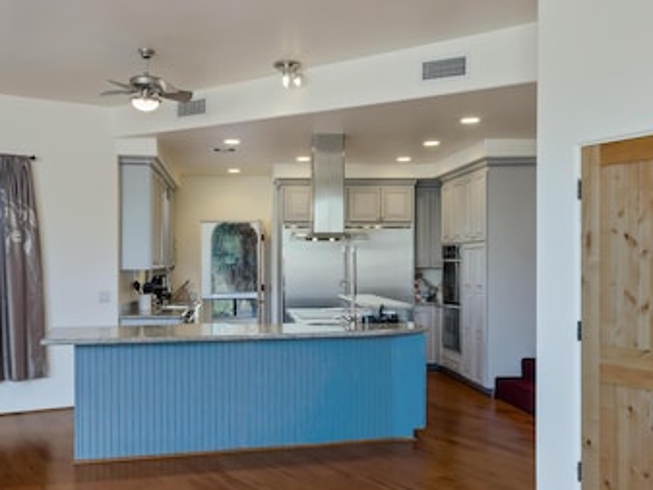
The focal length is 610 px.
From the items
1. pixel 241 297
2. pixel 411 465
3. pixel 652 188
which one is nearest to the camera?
pixel 652 188

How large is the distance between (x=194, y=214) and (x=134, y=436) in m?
4.66

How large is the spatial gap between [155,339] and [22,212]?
236cm

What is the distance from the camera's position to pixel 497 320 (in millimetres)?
6685

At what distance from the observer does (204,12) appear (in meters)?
3.90

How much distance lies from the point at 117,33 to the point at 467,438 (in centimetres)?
405

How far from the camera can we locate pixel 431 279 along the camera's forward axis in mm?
8337

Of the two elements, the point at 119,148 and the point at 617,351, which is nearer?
the point at 617,351

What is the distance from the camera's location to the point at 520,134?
6.40 metres

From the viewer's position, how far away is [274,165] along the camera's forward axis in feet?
25.2

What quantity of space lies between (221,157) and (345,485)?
4.35 m

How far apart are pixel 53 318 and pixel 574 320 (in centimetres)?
464

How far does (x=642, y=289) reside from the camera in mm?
3028

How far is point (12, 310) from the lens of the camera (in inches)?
210

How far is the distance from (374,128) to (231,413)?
112 inches

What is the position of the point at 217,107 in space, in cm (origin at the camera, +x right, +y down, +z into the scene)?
(-98, -122, 546)

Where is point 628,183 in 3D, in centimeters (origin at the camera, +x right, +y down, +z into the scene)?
(145, -29, 309)

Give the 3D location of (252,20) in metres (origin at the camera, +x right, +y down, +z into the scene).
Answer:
(-0.49, -1.46, 4.05)

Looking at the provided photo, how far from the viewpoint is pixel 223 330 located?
454 centimetres

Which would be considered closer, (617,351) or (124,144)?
(617,351)

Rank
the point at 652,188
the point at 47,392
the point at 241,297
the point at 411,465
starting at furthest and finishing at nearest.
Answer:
the point at 241,297 > the point at 47,392 > the point at 411,465 > the point at 652,188

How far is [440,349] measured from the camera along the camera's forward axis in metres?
7.99

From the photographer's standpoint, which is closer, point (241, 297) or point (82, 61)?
point (82, 61)
